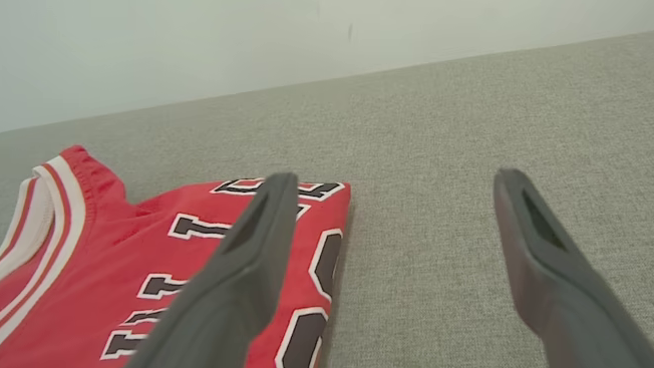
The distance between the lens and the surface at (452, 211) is 11 inches.
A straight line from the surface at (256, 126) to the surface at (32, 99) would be 21 inches long.
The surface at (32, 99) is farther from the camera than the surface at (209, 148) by 15 inches.
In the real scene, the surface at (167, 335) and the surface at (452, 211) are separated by 9 inches, point to point.
